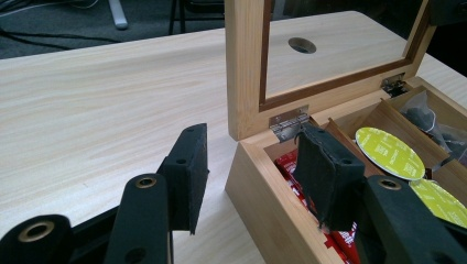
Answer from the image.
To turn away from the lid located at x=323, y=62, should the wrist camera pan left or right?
Left.

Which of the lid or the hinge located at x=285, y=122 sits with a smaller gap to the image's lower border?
The hinge.

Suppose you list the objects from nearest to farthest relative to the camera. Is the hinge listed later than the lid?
No.

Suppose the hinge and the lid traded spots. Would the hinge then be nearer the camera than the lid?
No.

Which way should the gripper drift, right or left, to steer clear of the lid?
Left.

